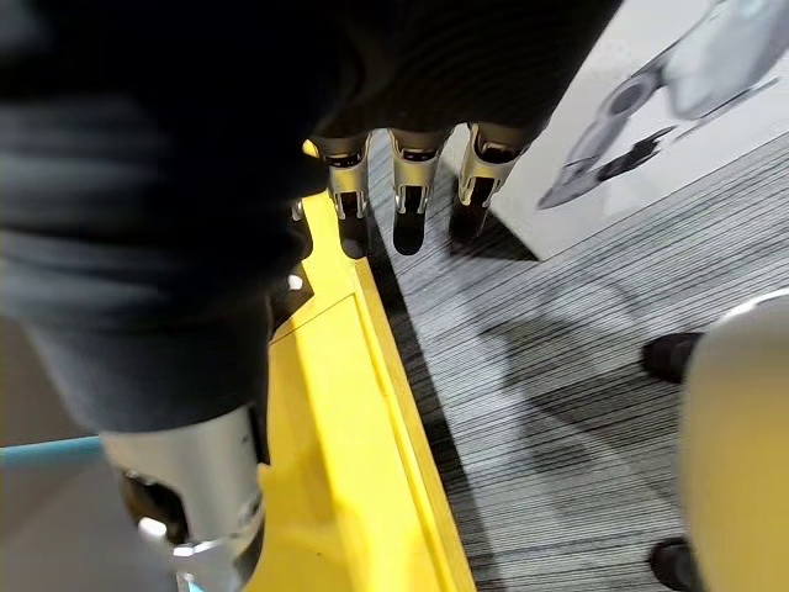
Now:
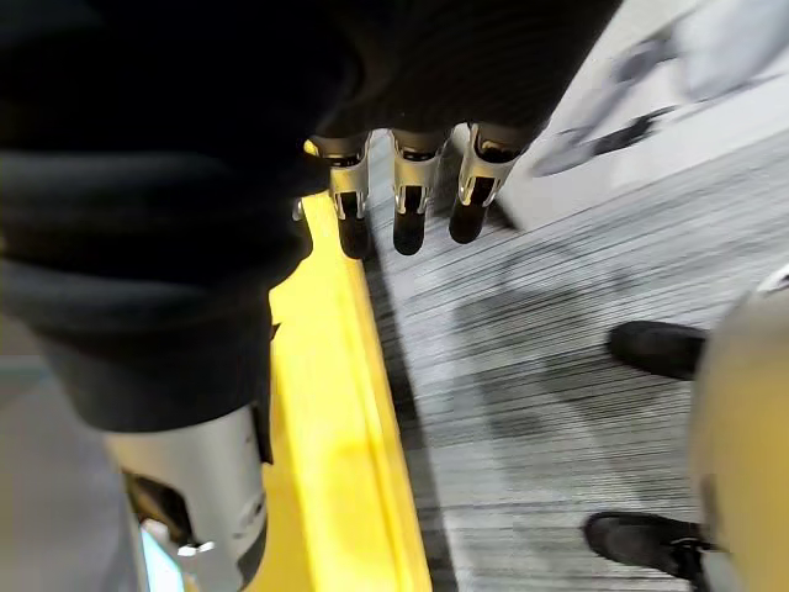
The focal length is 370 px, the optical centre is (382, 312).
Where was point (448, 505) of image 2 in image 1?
[501, 550]
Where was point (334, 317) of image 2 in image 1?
[364, 363]
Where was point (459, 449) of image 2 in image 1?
[504, 487]
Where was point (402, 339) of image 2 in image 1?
[433, 378]
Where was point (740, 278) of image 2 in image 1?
[769, 280]
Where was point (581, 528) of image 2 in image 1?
[646, 561]
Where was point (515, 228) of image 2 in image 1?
[531, 259]
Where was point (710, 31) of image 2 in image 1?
[698, 56]
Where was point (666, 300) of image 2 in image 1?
[695, 310]
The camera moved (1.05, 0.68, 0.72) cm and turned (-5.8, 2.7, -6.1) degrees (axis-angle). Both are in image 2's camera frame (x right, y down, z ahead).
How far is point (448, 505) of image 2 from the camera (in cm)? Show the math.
Match in image 1: (501, 550)
Lens distortion: small
Without the rotation = (501, 550) rotated by (5.8, -2.7, 6.1) degrees = (454, 507)
Shift in x = 454 - 448 = 6 px, too small to triangulate
Estimated depth: about 61.3 cm
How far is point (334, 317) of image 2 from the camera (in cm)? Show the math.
Match in image 1: (364, 363)
Lens distortion: small
Without the rotation = (364, 363) rotated by (5.8, -2.7, 6.1) degrees = (343, 322)
Shift in x = 343 - 334 = 9 px, too small to triangulate
Estimated depth: about 47.9 cm
